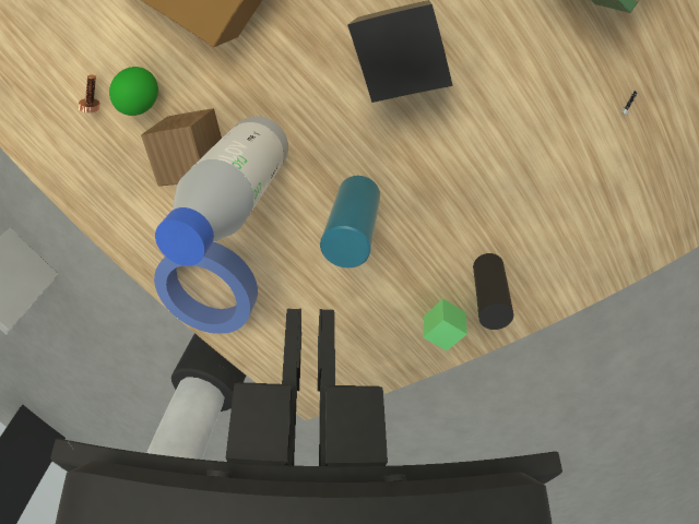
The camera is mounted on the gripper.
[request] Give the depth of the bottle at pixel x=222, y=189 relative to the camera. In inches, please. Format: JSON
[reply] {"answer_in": 9.4}
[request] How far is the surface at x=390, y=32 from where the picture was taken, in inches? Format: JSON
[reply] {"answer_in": 8.8}
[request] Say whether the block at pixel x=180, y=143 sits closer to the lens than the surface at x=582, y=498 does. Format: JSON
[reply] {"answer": true}
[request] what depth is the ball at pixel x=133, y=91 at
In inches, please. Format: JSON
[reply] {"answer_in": 10.9}
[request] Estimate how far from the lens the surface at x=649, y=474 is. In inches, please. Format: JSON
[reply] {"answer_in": 72.7}
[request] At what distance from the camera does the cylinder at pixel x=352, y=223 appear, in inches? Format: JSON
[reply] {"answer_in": 11.0}
